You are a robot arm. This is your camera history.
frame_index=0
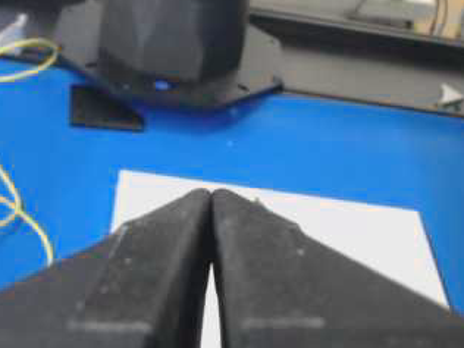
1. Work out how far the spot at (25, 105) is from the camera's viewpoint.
73.0 cm
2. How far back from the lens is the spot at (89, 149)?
67.7 cm
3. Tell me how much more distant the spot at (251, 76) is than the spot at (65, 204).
14.1 cm
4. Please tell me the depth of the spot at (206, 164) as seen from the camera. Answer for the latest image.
67.9 cm
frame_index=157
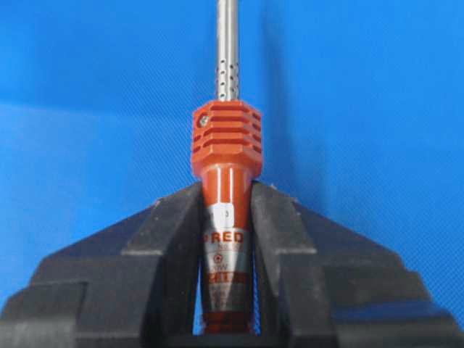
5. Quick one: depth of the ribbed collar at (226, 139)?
14.6 cm
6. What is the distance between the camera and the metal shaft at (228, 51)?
16.0 cm
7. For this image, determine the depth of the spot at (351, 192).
17.7 cm
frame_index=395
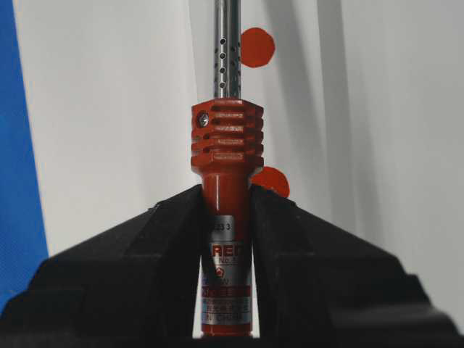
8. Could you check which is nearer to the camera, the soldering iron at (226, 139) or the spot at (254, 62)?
the soldering iron at (226, 139)
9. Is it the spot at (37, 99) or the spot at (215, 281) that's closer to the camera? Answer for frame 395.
the spot at (215, 281)
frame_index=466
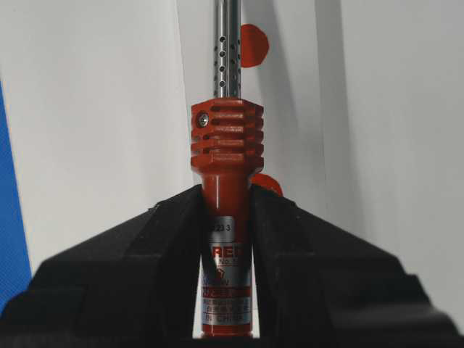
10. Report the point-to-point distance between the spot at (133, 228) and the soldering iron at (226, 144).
5.1 cm
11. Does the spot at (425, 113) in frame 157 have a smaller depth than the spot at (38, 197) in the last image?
yes
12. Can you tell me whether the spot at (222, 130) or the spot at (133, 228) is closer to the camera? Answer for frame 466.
the spot at (133, 228)
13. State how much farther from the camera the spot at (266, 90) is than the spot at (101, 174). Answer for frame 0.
10.6 cm
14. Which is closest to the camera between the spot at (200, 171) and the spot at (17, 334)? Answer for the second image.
the spot at (17, 334)
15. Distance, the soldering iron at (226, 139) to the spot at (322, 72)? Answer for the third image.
9.2 cm
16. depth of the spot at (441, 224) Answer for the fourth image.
20.8 cm
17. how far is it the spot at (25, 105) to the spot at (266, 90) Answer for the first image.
18.7 cm
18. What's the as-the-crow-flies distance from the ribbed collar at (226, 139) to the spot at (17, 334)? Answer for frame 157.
9.2 cm
